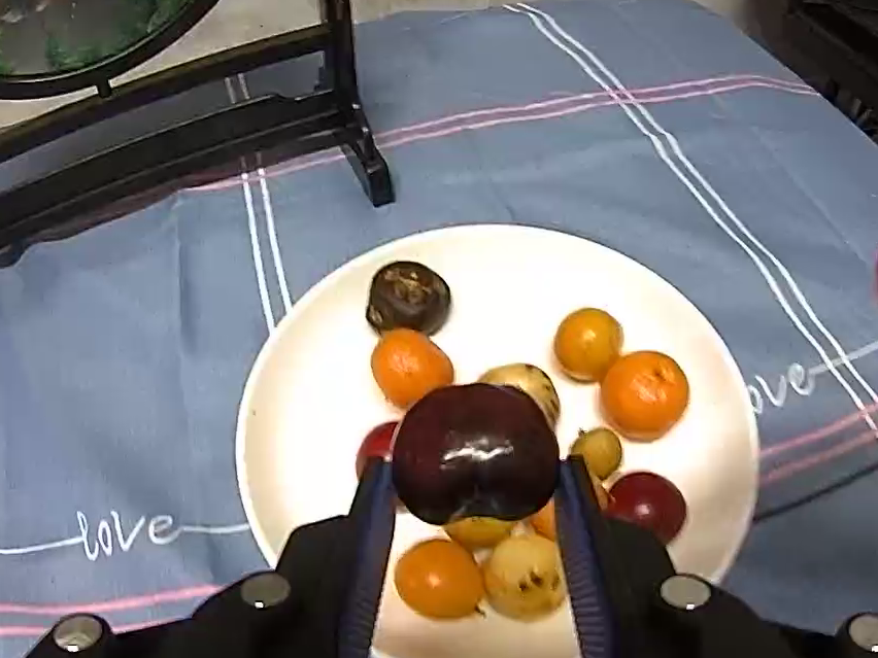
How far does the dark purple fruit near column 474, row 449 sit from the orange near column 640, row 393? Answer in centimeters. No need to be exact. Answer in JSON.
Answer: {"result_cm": 20}
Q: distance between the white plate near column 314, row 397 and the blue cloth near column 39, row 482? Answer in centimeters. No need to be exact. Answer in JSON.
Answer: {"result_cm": 18}
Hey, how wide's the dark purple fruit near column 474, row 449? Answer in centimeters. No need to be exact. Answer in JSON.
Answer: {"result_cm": 3}
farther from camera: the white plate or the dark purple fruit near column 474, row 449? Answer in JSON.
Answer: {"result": "white plate"}
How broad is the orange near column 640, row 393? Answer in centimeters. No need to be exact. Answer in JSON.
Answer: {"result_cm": 5}
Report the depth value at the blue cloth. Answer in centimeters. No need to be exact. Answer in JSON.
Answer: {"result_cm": 29}
